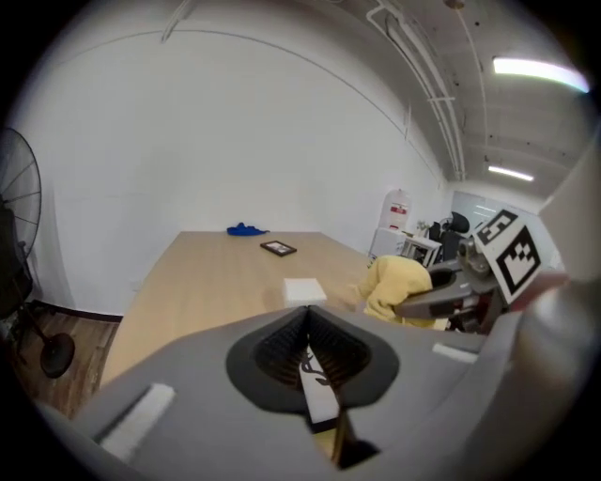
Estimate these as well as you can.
[request] camera to the cloth at <400, 286> distance pls
[reply] about 15.2 centimeters
[request] Depth order question: does the spot at <356, 206> come after the spot at <267, 240> going away from the camera?
[reply] yes
[request] The spot at <397, 293> closer than 7 centimeters to the lens?
[reply] no
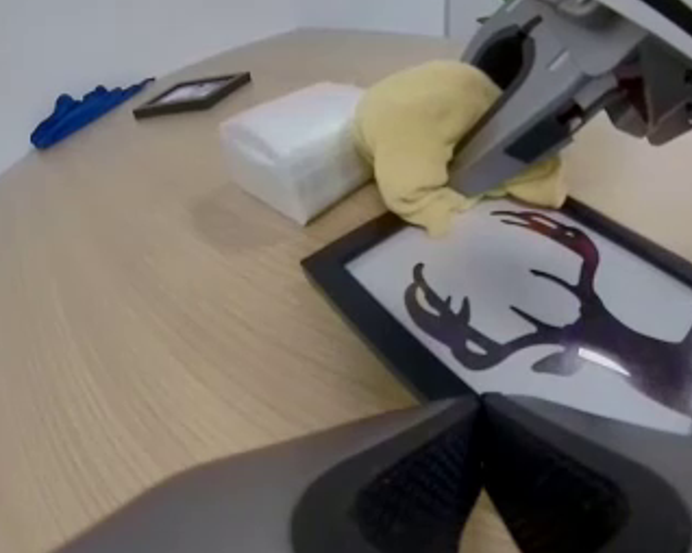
[request] camera to the cloth at <423, 133> distance pls
[reply] about 15.0 centimeters
[request] Depth order question: does the spot at <218, 59> come after the spot at <303, 290> going away from the camera?
[reply] yes
[request] The spot at <516, 166> closer than 30 centimeters to the lens?
[reply] yes
